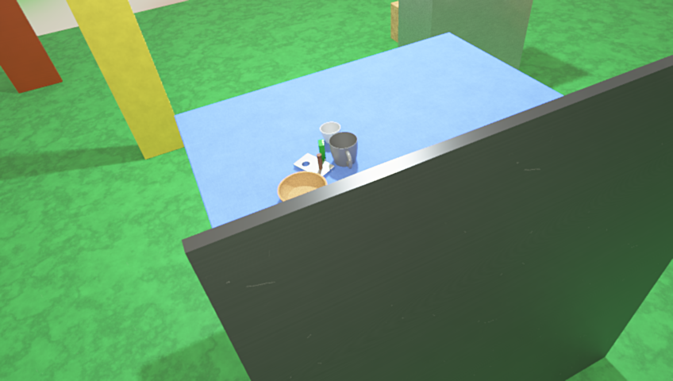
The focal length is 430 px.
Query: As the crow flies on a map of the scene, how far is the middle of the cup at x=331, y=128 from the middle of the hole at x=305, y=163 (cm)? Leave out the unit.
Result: 13.1
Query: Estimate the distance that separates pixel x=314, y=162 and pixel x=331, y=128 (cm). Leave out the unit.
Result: 14.1
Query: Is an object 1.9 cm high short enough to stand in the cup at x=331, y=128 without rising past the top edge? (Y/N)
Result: Y.
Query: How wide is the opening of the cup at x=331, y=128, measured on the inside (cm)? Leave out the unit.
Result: 5.4
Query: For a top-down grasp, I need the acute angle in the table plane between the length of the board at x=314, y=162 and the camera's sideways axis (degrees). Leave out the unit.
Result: 40
